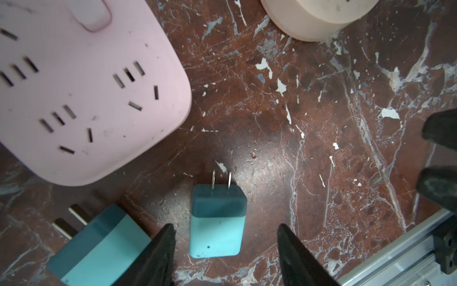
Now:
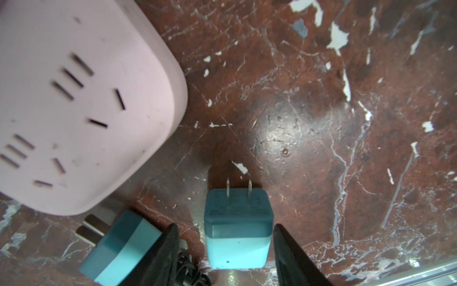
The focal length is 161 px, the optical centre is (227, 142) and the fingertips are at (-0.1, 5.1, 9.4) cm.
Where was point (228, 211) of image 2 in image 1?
[213, 195]
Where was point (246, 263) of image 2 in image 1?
[223, 248]
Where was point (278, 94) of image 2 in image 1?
[249, 114]
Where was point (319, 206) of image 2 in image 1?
[278, 205]
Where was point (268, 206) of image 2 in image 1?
[242, 193]
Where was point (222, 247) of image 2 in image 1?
[205, 228]
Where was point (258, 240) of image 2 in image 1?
[235, 219]
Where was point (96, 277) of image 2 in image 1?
[65, 273]
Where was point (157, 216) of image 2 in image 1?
[141, 213]
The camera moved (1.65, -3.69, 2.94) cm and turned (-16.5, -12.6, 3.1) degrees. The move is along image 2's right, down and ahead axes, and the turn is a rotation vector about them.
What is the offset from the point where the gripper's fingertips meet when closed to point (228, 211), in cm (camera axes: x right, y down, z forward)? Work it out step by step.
Match in image 1: (213, 195)
Lens distortion: small
Without the rotation = (213, 195) rotated by (16.5, 12.6, -3.1) degrees = (250, 147)
Shift in y = 147 - 211 = -64 px
Pixels from centre = 147 - 142 = 5 px
Depth = (focal length × move down - pixels from centre × move ahead) / shift = (161 × (-3.69) - 5 × 2.94) / (-64) = (-594.09 - 14.7) / (-64) = -608.79 / (-64) = 9.5 cm
Right of the camera ≈ 0.0 cm
Down from the camera ≈ 3.8 cm
From the fingertips = (right, down, depth) - fingertips = (0.0, 3.8, 9.5) - (-0.1, 5.1, 9.4) = (0.1, -1.3, 0.1) cm
Between the fingers? maybe
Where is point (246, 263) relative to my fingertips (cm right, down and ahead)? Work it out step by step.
Match in image 1: (223, 248)
Lens distortion: small
Without the rotation = (223, 248) rotated by (16.5, 12.6, -3.1) degrees = (261, 191)
Shift in y = 191 - 263 = -72 px
Pixels from centre = 191 - 142 = 49 px
Depth = (focal length × move down - pixels from centre × move ahead) / shift = (161 × (-3.69) - 49 × 2.94) / (-72) = (-594.09 - 144.06) / (-72) = -738.15 / (-72) = 10.3 cm
Right of the camera ≈ 1.2 cm
Down from the camera ≈ 7.3 cm
From the fingertips = (right, down, depth) - fingertips = (1.2, 7.3, 10.3) - (-0.1, 5.1, 9.4) = (1.3, 2.2, 0.9) cm
Between the fingers? no
